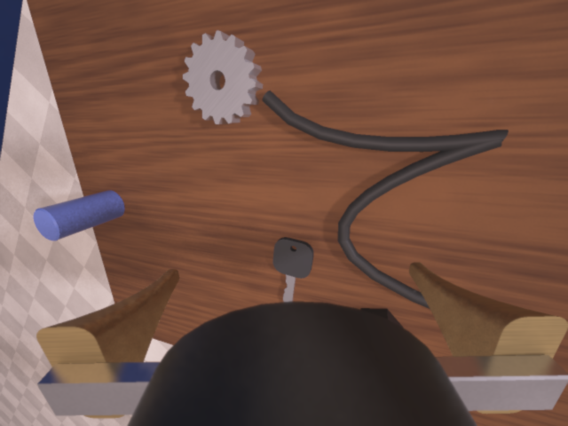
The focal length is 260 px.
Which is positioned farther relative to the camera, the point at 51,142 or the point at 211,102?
the point at 51,142

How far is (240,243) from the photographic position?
16.7 centimetres

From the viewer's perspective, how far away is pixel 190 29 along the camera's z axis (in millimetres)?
132

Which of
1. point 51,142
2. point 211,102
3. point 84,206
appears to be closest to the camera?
point 211,102

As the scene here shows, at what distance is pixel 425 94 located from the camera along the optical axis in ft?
0.355

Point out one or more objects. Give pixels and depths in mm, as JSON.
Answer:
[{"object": "key", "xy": [292, 262], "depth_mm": 154}, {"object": "cylinder", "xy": [77, 215], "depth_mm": 161}, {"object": "gear", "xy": [210, 74], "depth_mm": 127}]

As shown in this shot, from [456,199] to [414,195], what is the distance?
0.018 metres

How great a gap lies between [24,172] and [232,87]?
22.3 centimetres

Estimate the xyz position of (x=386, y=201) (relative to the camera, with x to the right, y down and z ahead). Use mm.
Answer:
(51, -6, 127)

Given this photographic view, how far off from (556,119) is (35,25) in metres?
0.286

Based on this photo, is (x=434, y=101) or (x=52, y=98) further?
(x=52, y=98)

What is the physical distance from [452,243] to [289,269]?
87mm

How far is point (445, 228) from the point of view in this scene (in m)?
0.122

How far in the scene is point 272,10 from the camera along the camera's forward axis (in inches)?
4.61

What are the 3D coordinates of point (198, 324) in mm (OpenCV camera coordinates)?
(-70, 91, 208)

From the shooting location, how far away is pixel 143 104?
0.157 meters

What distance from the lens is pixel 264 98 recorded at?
0.125 m

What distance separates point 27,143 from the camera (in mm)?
207
